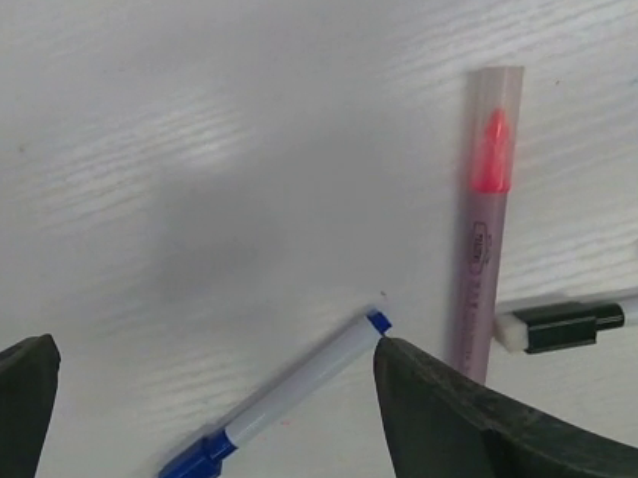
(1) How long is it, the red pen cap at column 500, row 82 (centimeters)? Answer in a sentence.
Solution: Along its longest axis, the red pen cap at column 500, row 82 measures 3.9 cm.
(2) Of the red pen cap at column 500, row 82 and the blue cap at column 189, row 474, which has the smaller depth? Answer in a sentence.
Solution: Of the red pen cap at column 500, row 82 and the blue cap at column 189, row 474, the camera is closer to the red pen cap.
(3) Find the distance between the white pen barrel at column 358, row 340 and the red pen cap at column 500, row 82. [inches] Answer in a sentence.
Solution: A string stretched from the white pen barrel at column 358, row 340 to the red pen cap at column 500, row 82 would measure 3.7 in.
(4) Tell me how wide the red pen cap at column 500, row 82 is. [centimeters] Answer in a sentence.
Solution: The red pen cap at column 500, row 82 has a width of 1.2 cm.
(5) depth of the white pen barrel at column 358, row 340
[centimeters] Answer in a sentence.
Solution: Relative to the camera, the white pen barrel at column 358, row 340 sits at a depth of 20.9 cm.
